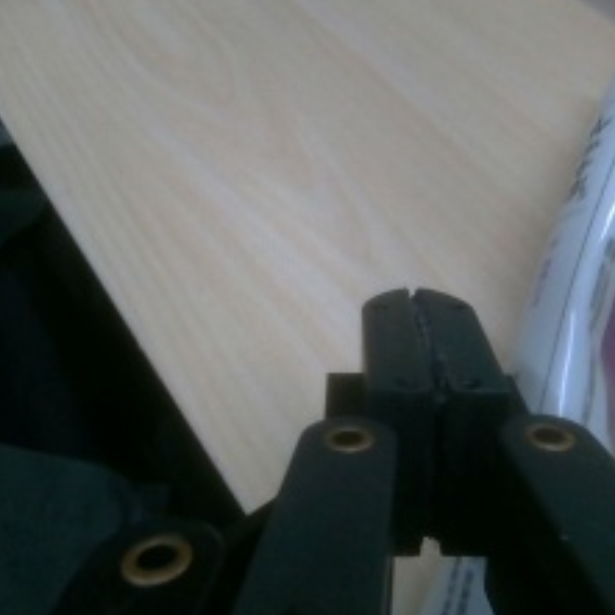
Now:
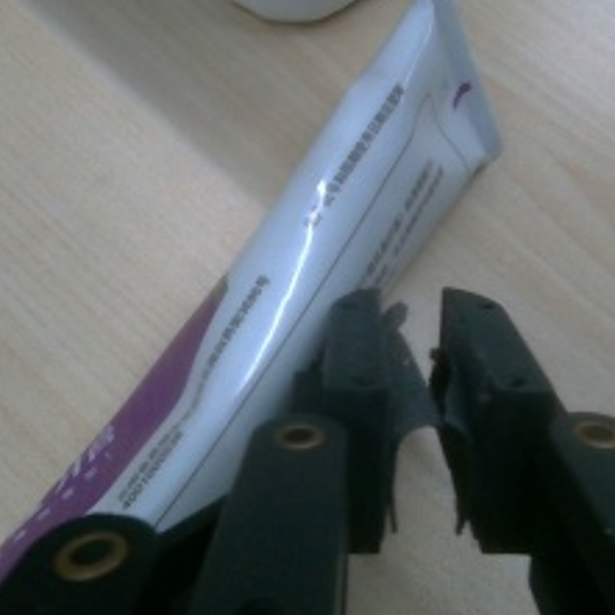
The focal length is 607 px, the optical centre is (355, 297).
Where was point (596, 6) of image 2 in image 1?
out of view
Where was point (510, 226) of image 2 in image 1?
out of view
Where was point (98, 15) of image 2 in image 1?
out of view
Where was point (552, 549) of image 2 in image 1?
on the gripper
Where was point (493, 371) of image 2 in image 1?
on the gripper
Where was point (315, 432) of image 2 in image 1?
on the gripper
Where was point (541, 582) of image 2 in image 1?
on the gripper
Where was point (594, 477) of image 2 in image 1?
on the gripper
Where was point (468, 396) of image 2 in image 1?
on the gripper
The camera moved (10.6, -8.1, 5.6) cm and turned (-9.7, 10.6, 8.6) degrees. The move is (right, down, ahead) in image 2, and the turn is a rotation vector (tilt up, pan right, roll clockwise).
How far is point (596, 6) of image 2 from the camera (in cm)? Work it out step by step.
Same point in image 1: out of view, so can't triangulate
Estimated depth: about 17.5 cm
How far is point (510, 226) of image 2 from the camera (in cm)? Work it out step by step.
Same point in image 1: out of view, so can't triangulate
Estimated depth: about 14.7 cm
